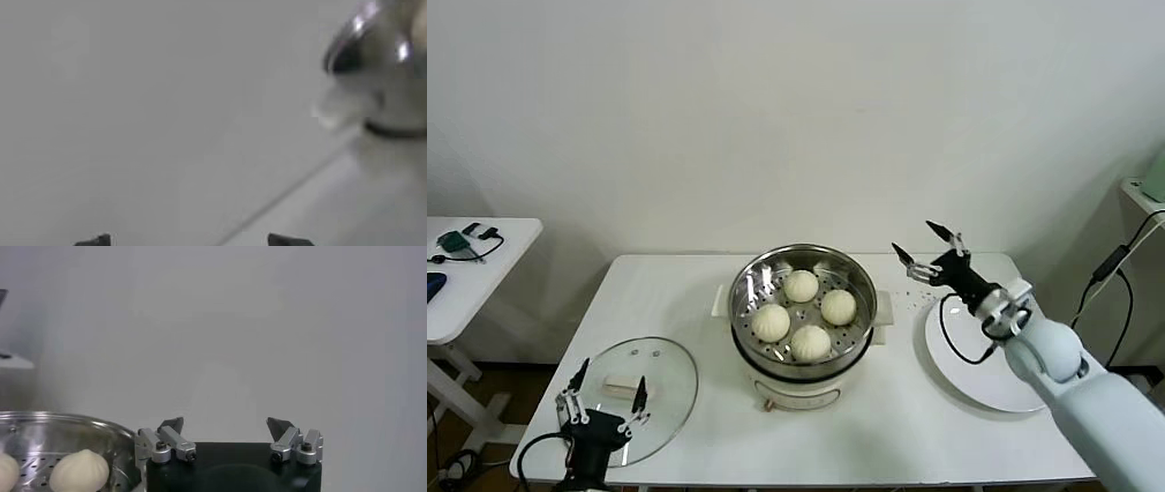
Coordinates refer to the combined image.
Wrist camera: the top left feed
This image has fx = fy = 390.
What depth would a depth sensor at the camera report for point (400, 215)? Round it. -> 20 inches
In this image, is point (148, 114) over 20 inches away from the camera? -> Yep
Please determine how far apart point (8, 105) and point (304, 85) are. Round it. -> 21 inches
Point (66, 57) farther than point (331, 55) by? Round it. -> 9 inches
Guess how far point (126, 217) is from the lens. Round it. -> 28 inches
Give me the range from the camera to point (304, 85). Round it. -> 28 inches
